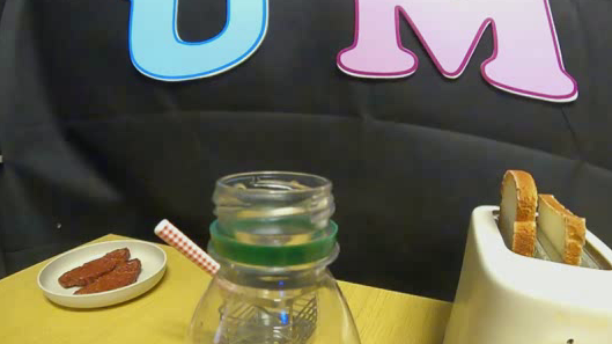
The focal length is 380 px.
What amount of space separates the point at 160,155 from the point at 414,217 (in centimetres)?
45.3

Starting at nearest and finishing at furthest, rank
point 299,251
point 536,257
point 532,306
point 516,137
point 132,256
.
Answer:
point 299,251
point 532,306
point 536,257
point 516,137
point 132,256

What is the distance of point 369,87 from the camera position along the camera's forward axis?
0.53 meters

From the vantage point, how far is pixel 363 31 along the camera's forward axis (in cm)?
52.2

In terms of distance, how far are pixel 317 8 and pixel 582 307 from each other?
1.796 feet

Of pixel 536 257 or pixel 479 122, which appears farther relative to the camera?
pixel 479 122

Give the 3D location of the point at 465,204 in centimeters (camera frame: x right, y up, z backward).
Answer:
(22.1, -3.9, -49.4)

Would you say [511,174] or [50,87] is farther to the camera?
[50,87]

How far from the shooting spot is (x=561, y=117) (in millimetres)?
444

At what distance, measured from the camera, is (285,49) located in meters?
0.56

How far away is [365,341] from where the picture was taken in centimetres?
33.9

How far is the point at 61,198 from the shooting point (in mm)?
782

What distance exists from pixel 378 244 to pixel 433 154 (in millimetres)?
170

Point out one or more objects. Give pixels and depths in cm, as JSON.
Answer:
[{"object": "white toaster", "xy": [533, 342], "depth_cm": 16.0}, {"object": "red-checked straw", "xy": [186, 247], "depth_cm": 27.3}]

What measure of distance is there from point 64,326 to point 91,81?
0.59 meters

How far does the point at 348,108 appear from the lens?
1.770ft

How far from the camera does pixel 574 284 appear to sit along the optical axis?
0.16 meters

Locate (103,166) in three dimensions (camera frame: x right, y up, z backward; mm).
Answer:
(-419, 37, -726)
